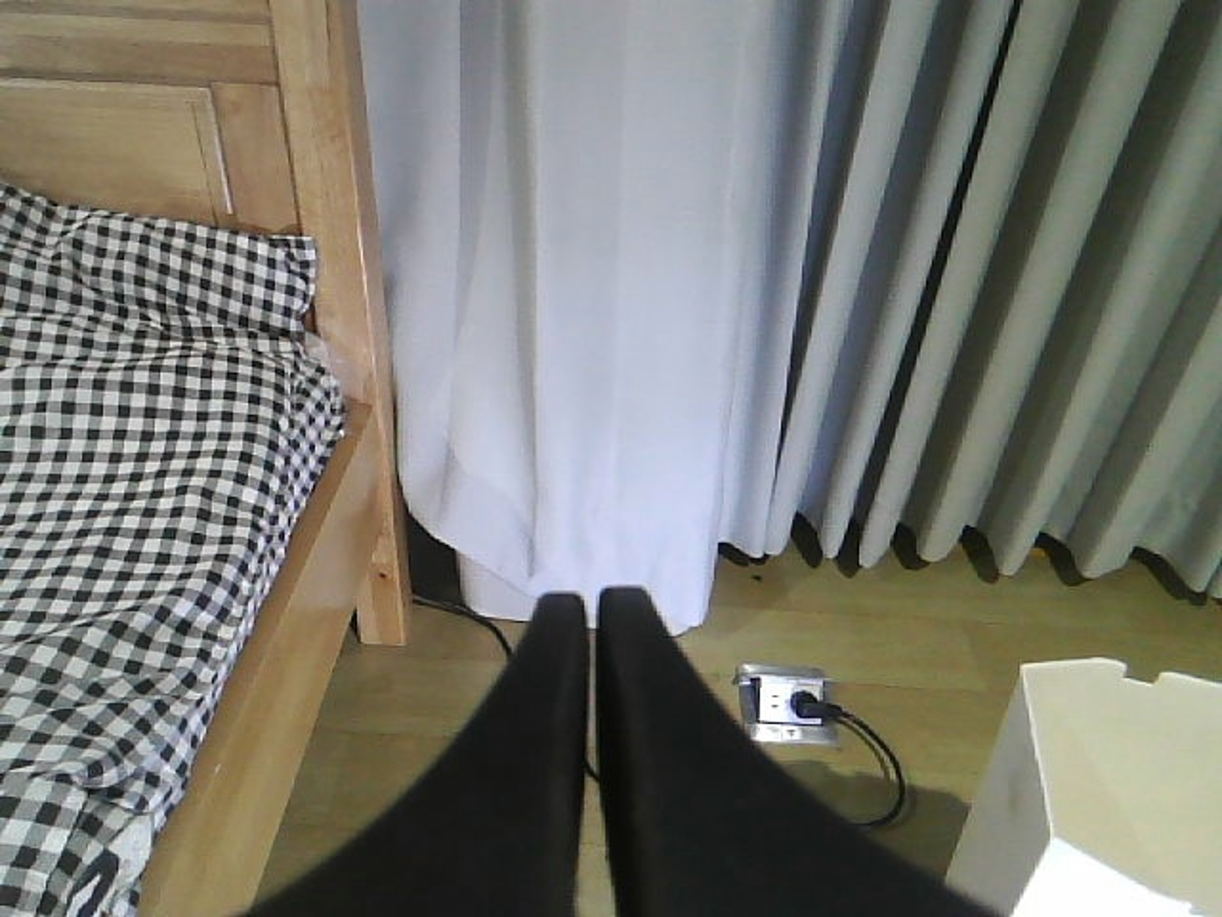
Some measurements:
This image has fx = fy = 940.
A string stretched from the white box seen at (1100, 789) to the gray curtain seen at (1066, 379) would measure 65.3 cm.
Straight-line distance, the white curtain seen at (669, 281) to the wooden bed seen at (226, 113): 48.8 cm.
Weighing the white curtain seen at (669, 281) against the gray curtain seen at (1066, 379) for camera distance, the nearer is the white curtain.
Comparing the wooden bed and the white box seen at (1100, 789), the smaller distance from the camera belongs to the white box.
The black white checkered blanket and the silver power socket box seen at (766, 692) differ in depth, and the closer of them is the black white checkered blanket.
